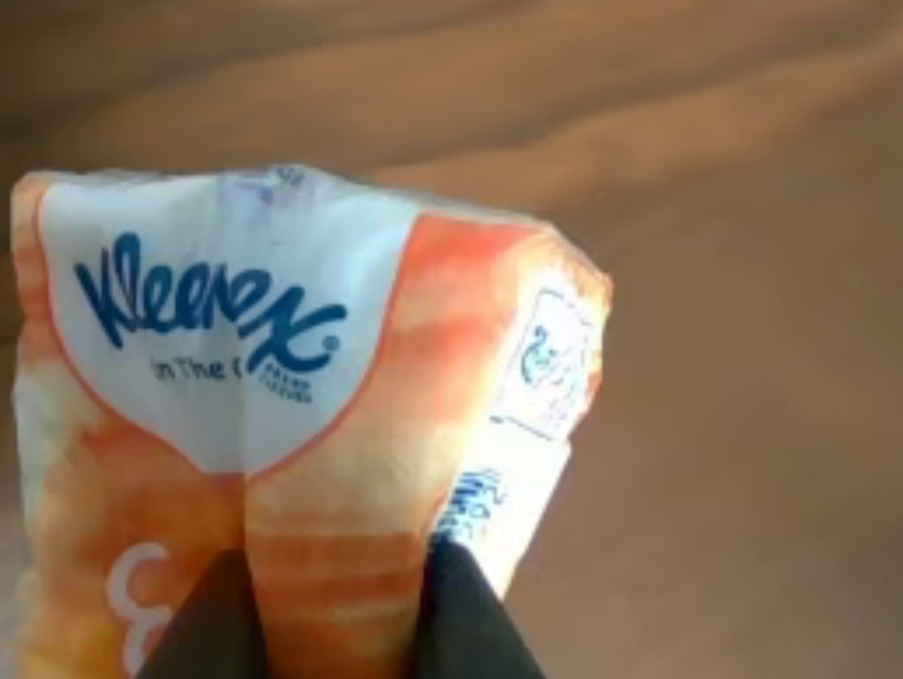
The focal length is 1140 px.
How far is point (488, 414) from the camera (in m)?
0.095
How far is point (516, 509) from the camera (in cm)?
10.0
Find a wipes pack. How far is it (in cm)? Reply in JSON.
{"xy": [309, 344], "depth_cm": 9.1}
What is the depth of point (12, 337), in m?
0.180
